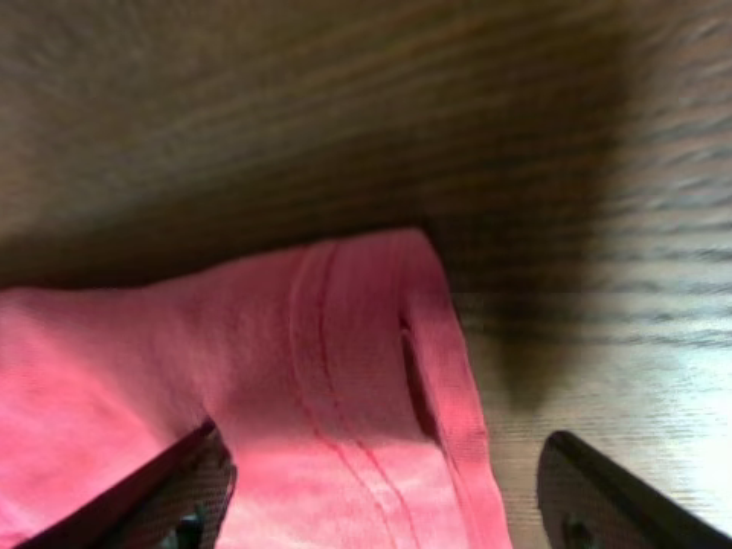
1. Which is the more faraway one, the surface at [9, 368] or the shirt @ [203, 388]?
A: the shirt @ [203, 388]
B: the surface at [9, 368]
B
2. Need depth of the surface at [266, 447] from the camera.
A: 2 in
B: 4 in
B
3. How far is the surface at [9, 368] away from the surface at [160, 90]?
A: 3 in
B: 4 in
A
